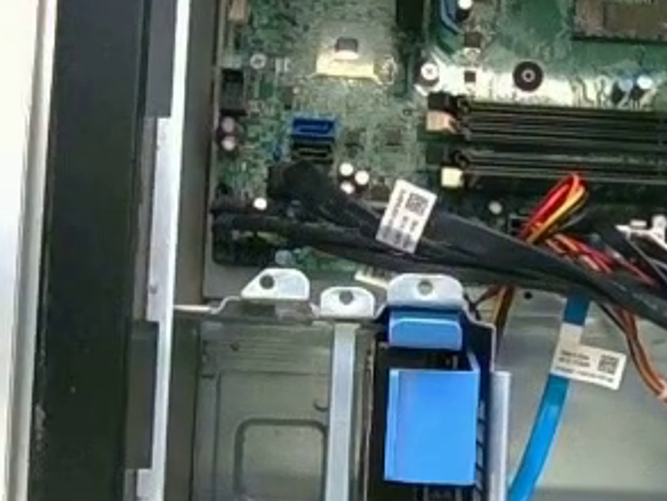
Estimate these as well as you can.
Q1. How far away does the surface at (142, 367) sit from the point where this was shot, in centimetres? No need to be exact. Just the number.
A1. 20

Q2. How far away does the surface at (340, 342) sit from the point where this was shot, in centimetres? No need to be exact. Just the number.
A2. 21

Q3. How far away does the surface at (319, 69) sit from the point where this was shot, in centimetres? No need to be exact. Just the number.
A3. 36

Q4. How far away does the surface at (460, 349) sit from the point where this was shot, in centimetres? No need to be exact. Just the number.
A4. 21

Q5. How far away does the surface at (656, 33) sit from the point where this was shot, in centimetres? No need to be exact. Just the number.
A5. 35

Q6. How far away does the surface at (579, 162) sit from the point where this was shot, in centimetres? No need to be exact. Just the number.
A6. 34

